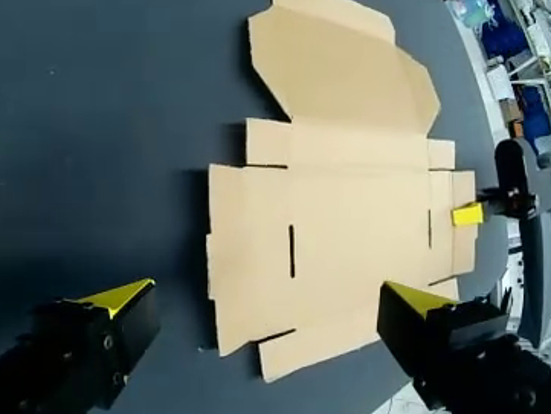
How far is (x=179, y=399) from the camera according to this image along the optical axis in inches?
8.00

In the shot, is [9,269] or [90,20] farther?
[90,20]

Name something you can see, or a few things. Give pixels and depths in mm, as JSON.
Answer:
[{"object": "flat box", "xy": [336, 202], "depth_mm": 279}]

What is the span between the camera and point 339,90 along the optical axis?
0.297 metres

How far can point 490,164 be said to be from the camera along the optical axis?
1.934 feet

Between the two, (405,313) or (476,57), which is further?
(476,57)

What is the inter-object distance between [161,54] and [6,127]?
0.427 feet

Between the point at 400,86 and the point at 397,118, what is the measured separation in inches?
2.10

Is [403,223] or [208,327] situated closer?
[208,327]

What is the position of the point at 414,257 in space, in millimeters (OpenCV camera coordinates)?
(154, 59, 334)

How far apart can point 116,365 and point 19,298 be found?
140 mm

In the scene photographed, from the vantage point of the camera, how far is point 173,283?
21.2cm

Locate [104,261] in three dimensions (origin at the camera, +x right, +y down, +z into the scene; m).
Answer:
(-0.110, 0.038, 0.187)

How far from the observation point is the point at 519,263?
113.69 inches

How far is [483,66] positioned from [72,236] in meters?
4.192

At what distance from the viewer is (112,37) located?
19.6 cm

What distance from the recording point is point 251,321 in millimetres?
234

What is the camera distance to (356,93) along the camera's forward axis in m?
0.307
